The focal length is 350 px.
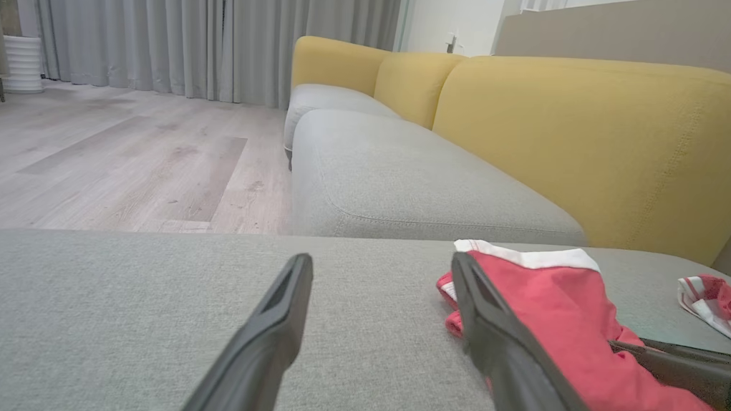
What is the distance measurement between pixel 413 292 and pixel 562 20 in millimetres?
1493

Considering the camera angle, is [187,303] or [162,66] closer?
[187,303]

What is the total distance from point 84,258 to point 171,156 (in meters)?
1.620

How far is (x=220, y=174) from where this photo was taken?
159.1cm

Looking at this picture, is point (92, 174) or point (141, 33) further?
point (141, 33)

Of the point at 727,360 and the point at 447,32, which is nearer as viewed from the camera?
the point at 727,360

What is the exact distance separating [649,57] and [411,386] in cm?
123.7

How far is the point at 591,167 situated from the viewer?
0.763 m

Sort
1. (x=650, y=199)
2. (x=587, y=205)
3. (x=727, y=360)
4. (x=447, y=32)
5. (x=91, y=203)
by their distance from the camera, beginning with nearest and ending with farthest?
(x=727, y=360) < (x=650, y=199) < (x=587, y=205) < (x=91, y=203) < (x=447, y=32)

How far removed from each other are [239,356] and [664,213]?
0.833 metres

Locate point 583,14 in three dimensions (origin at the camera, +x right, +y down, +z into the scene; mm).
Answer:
(774, -680, 1245)

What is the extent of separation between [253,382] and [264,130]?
265.4cm

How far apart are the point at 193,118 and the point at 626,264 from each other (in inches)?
106.31

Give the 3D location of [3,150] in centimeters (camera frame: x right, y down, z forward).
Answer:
(-150.9, -23.4, 146.2)

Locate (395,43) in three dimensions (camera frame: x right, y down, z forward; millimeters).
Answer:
(297, -1583, 3542)

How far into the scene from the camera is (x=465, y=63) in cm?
150.8

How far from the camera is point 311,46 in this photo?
8.769 feet

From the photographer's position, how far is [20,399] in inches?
6.32

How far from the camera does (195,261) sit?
0.995 feet

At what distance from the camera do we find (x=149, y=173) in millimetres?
1472

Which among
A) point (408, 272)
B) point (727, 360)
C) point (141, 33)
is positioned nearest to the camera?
point (727, 360)

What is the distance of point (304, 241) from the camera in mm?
389

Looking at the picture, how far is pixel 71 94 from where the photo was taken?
8.859 feet
